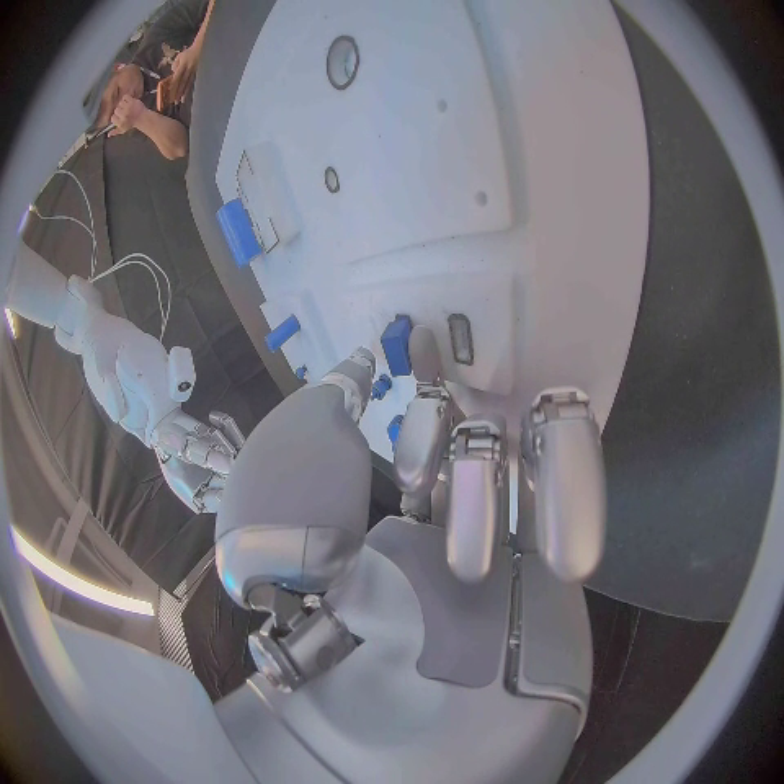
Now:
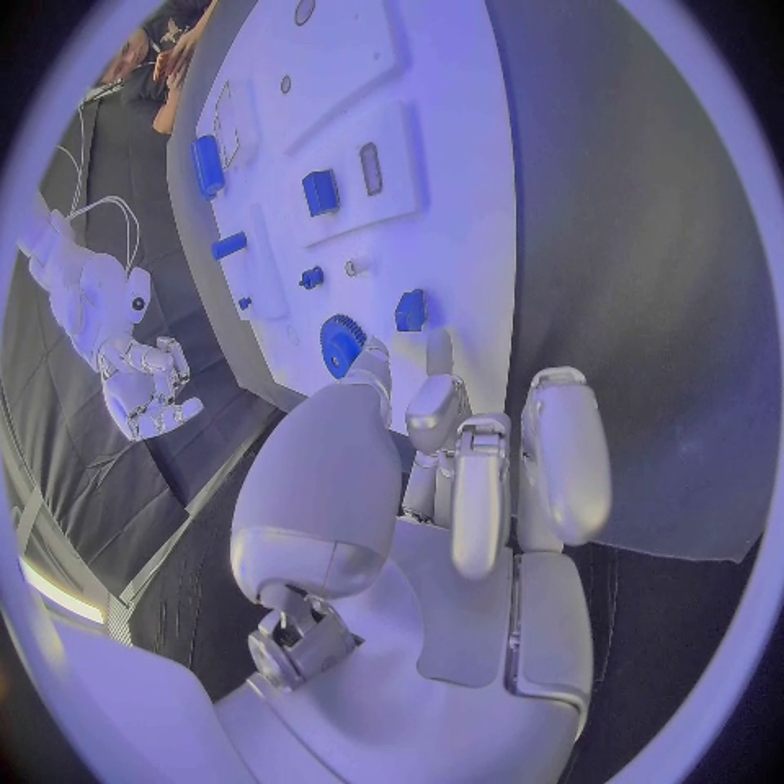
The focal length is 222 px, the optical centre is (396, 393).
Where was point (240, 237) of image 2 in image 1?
[293, 322]
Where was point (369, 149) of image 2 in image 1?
[460, 318]
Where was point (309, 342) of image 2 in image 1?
[373, 417]
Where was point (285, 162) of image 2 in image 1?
[340, 268]
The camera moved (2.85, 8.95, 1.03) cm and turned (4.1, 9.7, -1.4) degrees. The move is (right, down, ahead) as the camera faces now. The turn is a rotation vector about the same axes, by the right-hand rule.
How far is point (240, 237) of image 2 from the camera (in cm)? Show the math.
Same point in image 1: (293, 322)
Lens distortion: too large to triangulate
Depth ≈ 18.6 cm
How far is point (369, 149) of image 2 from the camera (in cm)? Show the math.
Same point in image 1: (460, 318)
Lens distortion: too large to triangulate
Depth ≈ 9.7 cm
